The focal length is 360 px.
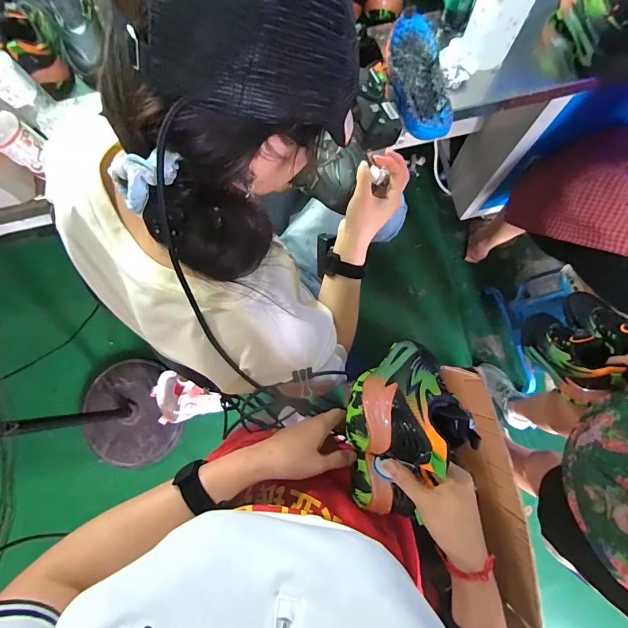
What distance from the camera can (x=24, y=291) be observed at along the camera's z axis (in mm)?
1664

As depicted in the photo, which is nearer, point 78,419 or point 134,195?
point 134,195

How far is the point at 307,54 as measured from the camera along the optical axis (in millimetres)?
257

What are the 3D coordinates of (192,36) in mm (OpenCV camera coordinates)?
(-79, -181, 232)

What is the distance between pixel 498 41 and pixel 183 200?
69.7cm

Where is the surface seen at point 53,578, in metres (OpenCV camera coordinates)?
(-0.222, 0.225, 0.303)

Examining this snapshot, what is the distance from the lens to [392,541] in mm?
420

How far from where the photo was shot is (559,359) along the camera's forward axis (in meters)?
0.724

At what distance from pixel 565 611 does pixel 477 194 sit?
147.7cm

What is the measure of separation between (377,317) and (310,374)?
3.201 feet

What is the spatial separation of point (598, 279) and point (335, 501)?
0.853 meters

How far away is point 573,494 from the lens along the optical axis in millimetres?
511

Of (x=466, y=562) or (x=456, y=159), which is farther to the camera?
(x=456, y=159)

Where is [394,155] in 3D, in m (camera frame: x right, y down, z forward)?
(0.111, -0.217, 0.488)

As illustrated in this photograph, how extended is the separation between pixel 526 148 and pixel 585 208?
8.70 inches

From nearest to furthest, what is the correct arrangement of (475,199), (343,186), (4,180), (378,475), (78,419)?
(378,475)
(343,186)
(4,180)
(78,419)
(475,199)

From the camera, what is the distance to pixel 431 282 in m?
1.354

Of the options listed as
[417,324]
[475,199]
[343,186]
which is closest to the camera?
[343,186]

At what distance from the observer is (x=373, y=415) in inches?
15.60

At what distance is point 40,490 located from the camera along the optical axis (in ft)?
3.968

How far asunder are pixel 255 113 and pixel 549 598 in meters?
1.827

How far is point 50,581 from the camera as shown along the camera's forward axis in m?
0.302

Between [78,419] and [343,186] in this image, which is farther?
[78,419]
